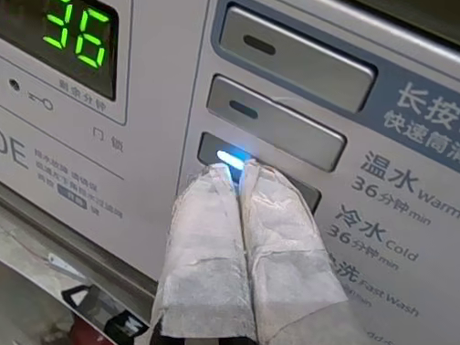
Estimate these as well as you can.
Prompt: Before I go further, how long is the button near <261, 41>?
a: 1.1 inches
b: 0.6 inches
Response: a: 1.1 inches

Prompt: What is the distance between the camera and the button near <261, 41>?
a: 1.1 inches
b: 2.1 inches
c: 4.2 inches
Response: c: 4.2 inches

